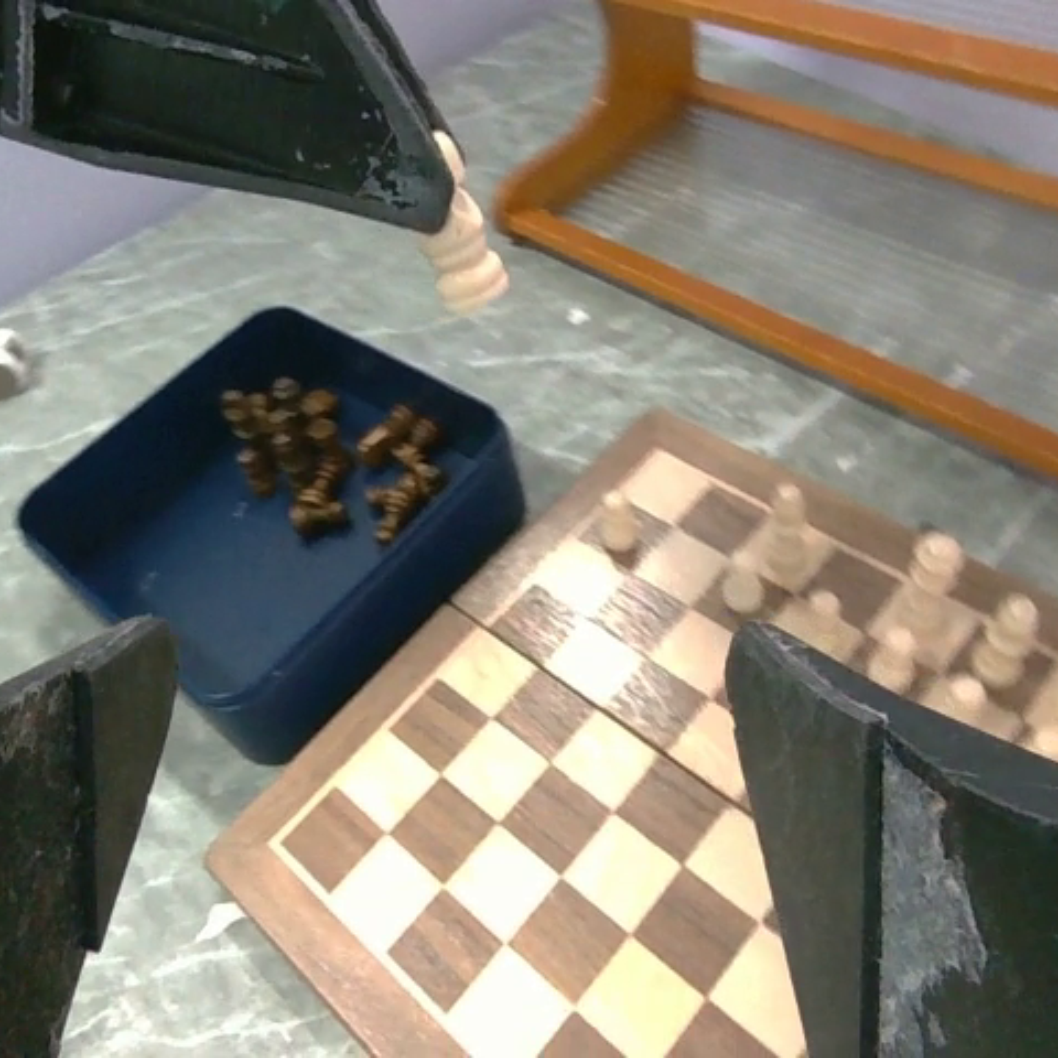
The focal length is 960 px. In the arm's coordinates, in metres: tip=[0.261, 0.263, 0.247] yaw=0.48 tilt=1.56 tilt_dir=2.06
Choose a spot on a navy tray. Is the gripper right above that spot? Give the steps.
Navy tray: at (362, 589)
Where the gripper would land: (587, 994)
Offset right in the picture ~ -0.081 m
Offset up in the picture ~ 0.152 m
Picture right, in the arm's axes = (cos(yaw), sin(yaw)) = (cos(0.48), sin(0.48)) = (0.887, 0.462)
Picture up, in the arm's axes = (-sin(yaw), cos(yaw)) = (-0.462, 0.887)
Move = offset right * picture right + offset up * picture up = -0.081 * (0.887, 0.462) + 0.152 * (-0.462, 0.887) = (-0.142, 0.097) m
Target = tip + move = (0.261, 0.263) + (-0.142, 0.097) = (0.119, 0.360) m
Length of the move = sqrt((-0.142)**2 + 0.097**2) = 0.172 m
Lined up (within 0.02 m)? 0.172 >= 0.02, so no
